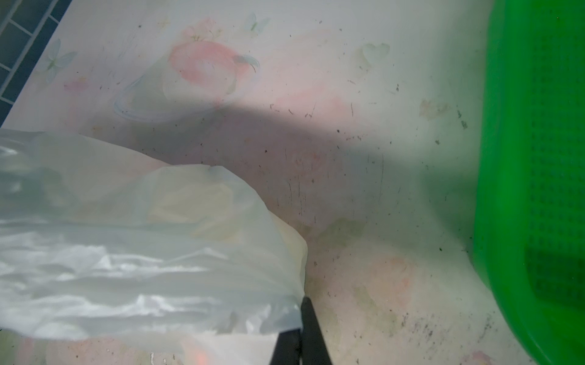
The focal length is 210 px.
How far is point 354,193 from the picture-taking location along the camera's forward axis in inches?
9.03

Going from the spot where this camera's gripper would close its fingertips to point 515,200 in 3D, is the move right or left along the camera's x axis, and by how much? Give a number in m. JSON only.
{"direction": "right", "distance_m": 0.122}

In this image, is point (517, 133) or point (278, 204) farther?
point (278, 204)

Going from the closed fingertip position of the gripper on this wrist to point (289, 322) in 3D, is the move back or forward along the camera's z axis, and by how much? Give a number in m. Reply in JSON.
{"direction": "back", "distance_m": 0.018}

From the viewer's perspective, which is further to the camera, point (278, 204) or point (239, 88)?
point (239, 88)

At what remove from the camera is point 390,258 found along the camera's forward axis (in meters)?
0.21

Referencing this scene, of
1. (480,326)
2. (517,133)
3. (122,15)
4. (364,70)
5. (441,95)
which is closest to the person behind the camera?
(517,133)

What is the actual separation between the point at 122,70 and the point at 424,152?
51.6 centimetres

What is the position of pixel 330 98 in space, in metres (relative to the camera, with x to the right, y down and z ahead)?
(0.043, -0.111, 0.264)

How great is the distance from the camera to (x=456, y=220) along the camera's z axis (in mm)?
200

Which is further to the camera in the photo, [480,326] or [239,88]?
[239,88]

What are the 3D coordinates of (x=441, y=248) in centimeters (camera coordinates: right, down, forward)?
(13.9, 5.2, 19.8)

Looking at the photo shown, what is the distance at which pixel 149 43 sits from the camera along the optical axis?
379 millimetres

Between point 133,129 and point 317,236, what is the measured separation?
0.34 meters

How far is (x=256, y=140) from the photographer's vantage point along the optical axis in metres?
0.28

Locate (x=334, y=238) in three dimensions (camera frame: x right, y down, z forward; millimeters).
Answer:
(40, 50, 223)

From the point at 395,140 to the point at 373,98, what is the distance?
58mm

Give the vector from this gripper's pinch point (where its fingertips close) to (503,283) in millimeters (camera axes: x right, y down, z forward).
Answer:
(109, -5, 12)

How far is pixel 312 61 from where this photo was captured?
285 mm

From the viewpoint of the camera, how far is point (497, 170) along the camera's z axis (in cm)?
12.1

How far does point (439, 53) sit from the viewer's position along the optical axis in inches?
9.64

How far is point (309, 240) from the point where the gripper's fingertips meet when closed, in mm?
136

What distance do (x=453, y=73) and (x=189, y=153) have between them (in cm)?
34.9

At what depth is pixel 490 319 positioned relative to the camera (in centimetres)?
17.8

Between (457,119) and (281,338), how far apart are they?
0.863ft

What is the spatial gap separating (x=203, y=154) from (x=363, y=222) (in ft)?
0.75

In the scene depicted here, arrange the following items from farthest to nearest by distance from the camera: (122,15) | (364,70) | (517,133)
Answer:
(122,15), (364,70), (517,133)
